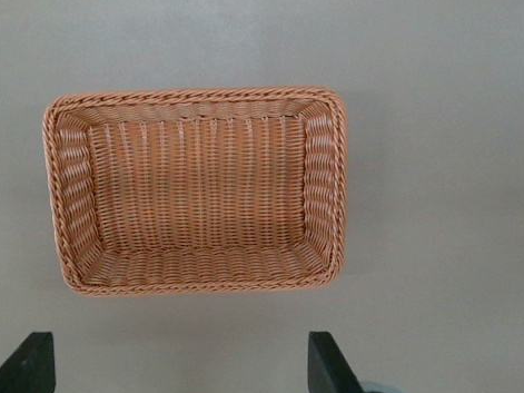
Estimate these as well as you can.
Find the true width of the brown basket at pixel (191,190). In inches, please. 9.4 inches.
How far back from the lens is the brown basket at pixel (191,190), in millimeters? 557 millimeters.
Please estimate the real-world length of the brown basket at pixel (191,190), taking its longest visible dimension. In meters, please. 0.338 meters.
